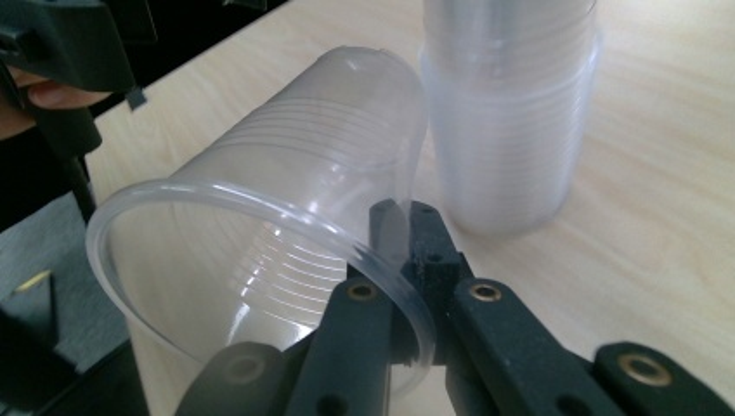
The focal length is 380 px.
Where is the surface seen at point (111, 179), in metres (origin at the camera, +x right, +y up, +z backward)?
(-0.235, 0.026, -0.345)

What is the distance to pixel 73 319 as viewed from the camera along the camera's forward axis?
1159 millimetres

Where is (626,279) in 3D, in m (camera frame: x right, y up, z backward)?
(0.122, -0.034, -0.175)

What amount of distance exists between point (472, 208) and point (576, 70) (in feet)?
0.272

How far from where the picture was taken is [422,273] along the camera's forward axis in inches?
3.19

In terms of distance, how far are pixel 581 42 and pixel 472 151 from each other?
56 millimetres

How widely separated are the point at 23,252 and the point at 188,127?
1572mm

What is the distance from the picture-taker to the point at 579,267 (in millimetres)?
185

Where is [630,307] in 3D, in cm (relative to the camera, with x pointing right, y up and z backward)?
(11.8, -4.5, -16.8)

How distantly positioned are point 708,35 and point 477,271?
23.7cm

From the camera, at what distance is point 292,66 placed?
0.382 meters

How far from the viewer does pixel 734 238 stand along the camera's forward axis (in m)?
0.174

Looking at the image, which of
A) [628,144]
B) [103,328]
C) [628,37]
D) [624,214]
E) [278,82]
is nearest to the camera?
[624,214]

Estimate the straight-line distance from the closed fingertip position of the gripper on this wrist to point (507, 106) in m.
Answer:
0.069

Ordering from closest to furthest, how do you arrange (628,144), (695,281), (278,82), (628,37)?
(695,281), (628,144), (628,37), (278,82)

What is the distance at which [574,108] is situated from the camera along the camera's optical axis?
15.1cm

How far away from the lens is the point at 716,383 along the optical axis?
14.4 cm

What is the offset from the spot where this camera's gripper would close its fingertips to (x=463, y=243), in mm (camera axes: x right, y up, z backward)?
(45, -13, -97)

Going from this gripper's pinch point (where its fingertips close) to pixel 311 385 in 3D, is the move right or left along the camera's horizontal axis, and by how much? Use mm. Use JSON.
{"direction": "left", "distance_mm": 16}

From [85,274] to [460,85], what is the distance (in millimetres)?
1526

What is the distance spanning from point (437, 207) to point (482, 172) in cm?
5.9

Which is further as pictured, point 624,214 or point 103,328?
point 103,328

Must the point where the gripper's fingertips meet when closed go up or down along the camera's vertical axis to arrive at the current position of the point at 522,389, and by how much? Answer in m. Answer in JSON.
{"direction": "down", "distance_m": 0.017}

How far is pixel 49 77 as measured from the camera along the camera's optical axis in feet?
0.350

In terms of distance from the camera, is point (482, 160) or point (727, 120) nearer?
point (482, 160)

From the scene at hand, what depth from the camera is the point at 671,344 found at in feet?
0.511

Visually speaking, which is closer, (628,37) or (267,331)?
(267,331)
